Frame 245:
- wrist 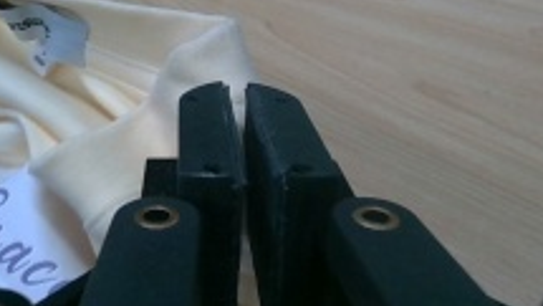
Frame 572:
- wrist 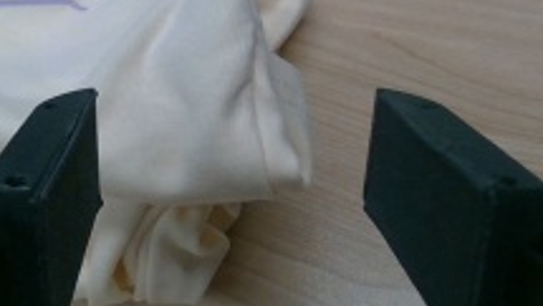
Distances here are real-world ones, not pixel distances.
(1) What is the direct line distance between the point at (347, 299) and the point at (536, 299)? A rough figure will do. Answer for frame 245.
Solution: 0.16 metres
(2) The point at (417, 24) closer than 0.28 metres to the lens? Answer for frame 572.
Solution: yes
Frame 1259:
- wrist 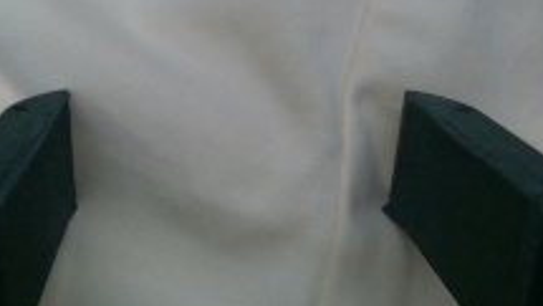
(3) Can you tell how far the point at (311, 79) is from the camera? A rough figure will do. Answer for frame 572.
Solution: 0.21 metres
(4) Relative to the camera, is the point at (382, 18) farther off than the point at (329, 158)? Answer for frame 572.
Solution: yes
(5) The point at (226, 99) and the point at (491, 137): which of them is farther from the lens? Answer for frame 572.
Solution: the point at (491, 137)
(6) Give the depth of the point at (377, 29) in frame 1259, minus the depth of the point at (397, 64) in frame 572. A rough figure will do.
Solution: -0.10 metres
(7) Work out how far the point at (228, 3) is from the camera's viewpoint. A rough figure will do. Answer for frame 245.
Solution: 0.32 metres
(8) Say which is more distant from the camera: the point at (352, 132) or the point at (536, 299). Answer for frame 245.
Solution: the point at (352, 132)
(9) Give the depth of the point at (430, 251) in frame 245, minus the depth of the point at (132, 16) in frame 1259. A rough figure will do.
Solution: -0.03 metres
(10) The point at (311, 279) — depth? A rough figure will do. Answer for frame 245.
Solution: 0.08 metres
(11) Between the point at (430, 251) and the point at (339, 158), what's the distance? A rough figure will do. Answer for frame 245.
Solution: 0.18 metres
